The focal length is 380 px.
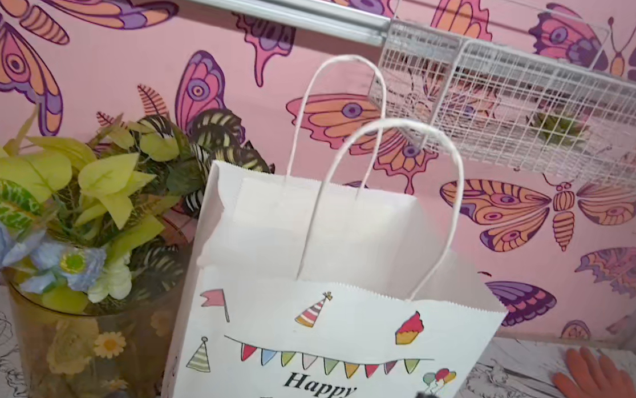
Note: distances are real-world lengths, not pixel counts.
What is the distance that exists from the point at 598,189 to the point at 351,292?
574 millimetres

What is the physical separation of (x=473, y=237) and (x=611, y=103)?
23.5 centimetres

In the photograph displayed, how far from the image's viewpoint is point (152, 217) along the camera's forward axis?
1.062 ft

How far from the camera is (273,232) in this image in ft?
1.125

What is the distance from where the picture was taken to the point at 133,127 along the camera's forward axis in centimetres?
41.3

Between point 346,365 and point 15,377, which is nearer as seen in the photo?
point 346,365

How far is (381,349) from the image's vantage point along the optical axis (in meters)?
0.258

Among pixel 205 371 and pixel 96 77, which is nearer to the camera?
pixel 205 371

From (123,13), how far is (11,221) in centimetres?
25.7

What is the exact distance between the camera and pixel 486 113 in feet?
1.747

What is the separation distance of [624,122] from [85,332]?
0.699 metres

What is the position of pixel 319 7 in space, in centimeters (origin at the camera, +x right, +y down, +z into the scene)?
(-0.1, -18.5, 39.6)

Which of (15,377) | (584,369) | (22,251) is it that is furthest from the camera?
(584,369)

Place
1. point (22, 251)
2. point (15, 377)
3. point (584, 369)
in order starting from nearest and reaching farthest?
point (22, 251)
point (15, 377)
point (584, 369)

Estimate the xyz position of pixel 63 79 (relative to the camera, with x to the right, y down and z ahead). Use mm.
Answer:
(-292, -128, 410)

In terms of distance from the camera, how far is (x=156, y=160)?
40.0 centimetres

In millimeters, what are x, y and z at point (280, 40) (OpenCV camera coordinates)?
(-45, -172, 442)

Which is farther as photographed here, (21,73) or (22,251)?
(21,73)

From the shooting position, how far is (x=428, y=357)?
270 millimetres

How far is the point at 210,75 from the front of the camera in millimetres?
442

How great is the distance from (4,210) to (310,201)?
0.232m

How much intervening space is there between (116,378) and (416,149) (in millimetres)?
435

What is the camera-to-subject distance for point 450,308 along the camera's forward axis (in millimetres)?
252
